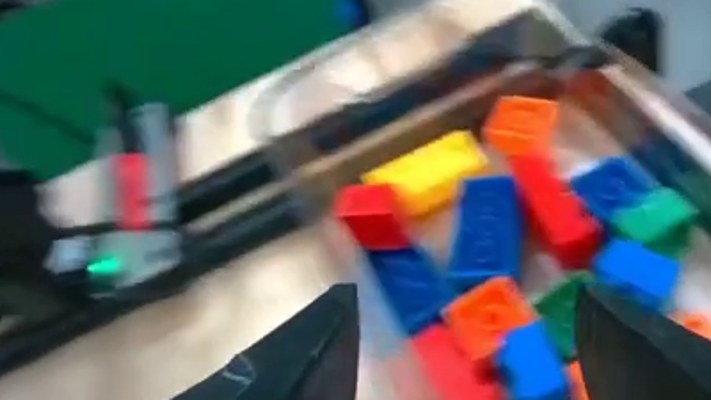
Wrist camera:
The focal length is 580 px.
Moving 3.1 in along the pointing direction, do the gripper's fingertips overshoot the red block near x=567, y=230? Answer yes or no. No
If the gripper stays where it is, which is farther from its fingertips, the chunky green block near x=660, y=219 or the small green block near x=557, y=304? The chunky green block
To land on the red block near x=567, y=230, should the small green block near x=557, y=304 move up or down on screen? Up
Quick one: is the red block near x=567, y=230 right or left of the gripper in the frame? Right
